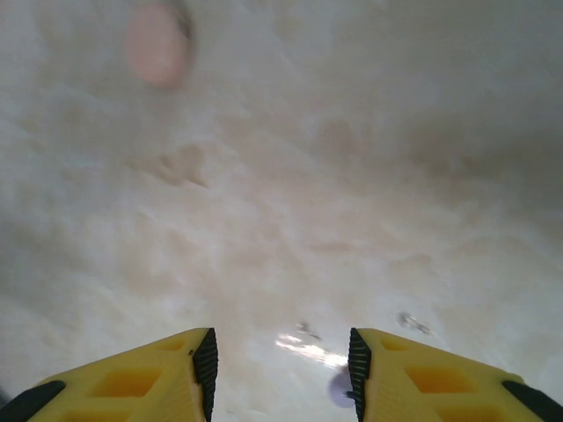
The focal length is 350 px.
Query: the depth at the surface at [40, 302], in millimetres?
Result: 343 mm
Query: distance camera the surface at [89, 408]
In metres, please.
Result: 0.056 m
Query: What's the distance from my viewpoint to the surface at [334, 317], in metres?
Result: 0.174 m
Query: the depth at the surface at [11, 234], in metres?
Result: 0.370 m
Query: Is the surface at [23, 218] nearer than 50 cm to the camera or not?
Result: yes
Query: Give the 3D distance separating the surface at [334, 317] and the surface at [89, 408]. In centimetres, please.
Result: 13.3 cm
